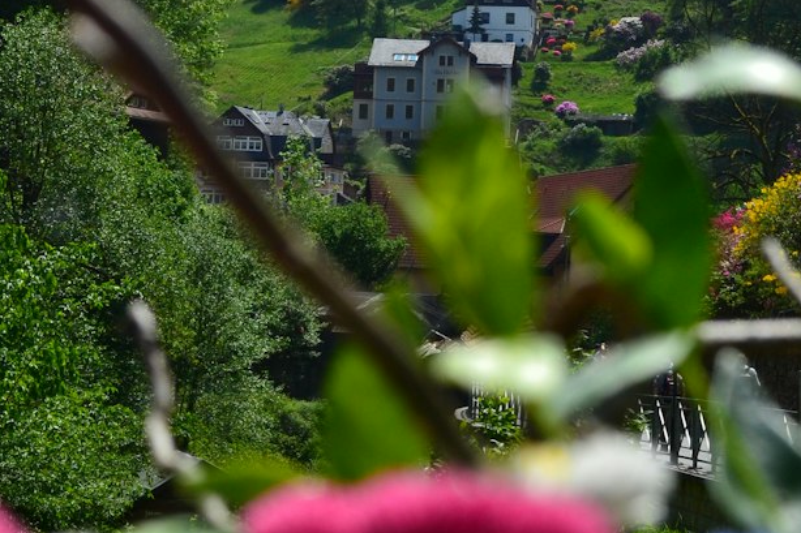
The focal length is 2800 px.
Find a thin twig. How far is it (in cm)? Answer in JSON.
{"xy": [165, 418], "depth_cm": 43.8}
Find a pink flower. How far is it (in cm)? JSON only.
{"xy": [424, 524], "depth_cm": 31.7}
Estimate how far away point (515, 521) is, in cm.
31.6
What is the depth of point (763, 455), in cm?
36.3
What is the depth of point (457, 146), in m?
0.381
